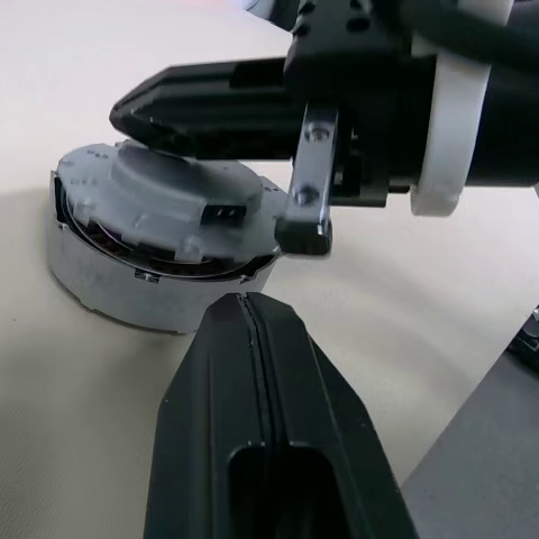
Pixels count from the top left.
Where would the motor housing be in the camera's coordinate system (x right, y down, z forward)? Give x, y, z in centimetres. [-3.5, 0.2, 14.8]
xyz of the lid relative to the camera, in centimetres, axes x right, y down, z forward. [-1.3, -2.4, 14.7]
